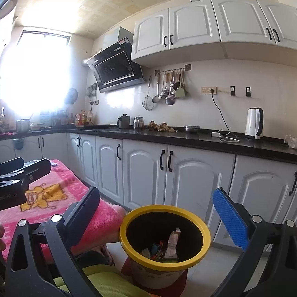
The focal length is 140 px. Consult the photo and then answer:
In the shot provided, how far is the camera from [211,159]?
0.67 meters

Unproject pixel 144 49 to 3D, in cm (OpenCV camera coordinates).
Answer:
(-5.4, -96.8, 112.1)

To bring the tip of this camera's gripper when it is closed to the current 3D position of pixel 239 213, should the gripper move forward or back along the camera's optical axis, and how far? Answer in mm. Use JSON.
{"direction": "back", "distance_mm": 54}

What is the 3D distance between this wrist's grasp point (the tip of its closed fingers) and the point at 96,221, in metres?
0.29

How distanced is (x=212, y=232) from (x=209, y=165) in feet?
1.47

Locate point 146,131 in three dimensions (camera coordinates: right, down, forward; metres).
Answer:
(-0.016, -0.155, 1.257)

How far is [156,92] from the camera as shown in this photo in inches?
57.29

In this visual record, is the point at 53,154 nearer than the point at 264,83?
No

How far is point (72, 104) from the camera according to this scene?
222.7 cm

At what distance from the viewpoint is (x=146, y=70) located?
145.8cm

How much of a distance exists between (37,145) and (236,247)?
2.30m

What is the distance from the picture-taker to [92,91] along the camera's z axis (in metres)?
2.24

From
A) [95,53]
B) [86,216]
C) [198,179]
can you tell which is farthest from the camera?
[95,53]

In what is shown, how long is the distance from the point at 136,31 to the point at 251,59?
1.22 metres

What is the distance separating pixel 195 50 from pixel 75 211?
1305 mm

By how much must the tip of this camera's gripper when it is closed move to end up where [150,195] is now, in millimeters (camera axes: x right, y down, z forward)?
(5, 293, 830)

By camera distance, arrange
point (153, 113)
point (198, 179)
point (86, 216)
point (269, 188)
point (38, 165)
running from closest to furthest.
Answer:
1. point (86, 216)
2. point (38, 165)
3. point (269, 188)
4. point (198, 179)
5. point (153, 113)

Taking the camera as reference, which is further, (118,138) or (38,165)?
(118,138)

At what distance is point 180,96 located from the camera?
4.015 feet

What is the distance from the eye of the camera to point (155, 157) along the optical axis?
88.8 centimetres

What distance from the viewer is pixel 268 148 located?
48.9 cm

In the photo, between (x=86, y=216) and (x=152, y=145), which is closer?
(x=86, y=216)

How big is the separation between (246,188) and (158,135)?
581mm

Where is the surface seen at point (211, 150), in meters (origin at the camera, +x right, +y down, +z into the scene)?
(0.320, 0.010, 0.661)

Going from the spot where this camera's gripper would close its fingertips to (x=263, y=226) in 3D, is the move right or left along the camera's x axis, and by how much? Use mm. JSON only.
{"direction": "right", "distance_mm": 62}

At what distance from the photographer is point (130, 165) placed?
40.87 inches

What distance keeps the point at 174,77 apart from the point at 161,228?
4.395 feet
